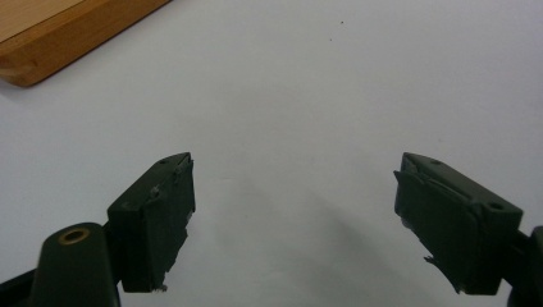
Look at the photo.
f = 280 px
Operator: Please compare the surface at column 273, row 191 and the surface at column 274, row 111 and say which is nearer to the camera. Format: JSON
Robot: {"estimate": "surface at column 273, row 191"}
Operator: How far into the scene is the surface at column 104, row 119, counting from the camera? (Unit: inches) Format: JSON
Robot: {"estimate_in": 5.6}
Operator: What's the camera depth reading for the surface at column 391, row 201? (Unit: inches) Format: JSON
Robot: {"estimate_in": 5.4}
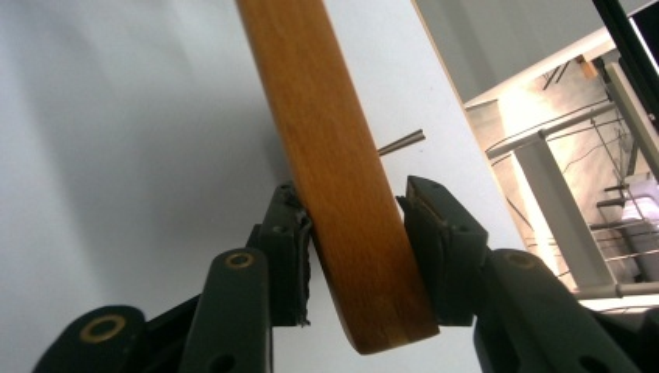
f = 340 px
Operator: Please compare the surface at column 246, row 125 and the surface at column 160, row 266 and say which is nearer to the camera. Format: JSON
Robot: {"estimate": "surface at column 160, row 266"}
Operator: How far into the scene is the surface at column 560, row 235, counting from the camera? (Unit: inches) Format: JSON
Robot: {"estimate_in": 65.0}
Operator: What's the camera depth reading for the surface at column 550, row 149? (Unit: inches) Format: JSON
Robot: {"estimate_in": 64.2}
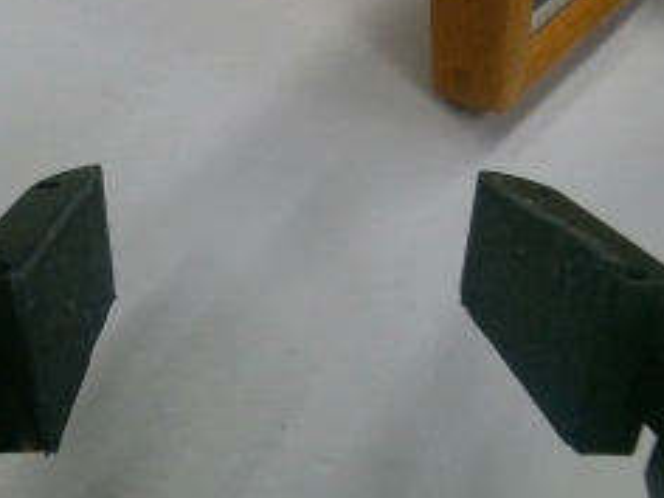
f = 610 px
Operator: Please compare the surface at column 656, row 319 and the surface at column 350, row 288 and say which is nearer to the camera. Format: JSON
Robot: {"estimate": "surface at column 656, row 319"}
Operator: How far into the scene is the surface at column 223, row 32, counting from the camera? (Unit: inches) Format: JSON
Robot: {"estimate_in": 6.6}
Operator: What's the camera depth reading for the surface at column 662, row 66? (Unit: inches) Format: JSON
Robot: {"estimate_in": 7.8}
